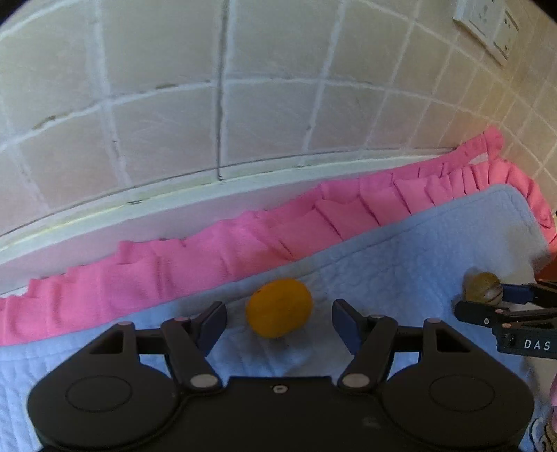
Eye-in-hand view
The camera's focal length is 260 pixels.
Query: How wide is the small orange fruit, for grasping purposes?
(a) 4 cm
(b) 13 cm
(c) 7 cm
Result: (a)
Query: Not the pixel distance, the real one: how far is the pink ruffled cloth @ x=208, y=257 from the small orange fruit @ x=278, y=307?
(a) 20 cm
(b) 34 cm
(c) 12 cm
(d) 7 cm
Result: (d)
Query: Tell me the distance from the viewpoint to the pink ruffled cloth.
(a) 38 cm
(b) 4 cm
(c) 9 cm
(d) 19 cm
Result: (d)
